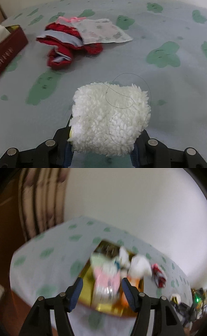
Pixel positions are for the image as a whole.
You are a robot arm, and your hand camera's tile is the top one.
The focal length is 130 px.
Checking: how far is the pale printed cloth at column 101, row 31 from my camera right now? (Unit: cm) 20.3
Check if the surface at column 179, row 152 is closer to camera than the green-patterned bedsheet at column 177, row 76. Yes.
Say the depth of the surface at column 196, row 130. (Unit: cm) 11.0
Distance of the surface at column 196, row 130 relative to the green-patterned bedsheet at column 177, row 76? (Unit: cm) 7.5
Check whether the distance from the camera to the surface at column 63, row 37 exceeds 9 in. No.
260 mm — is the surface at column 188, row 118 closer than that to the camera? Yes.
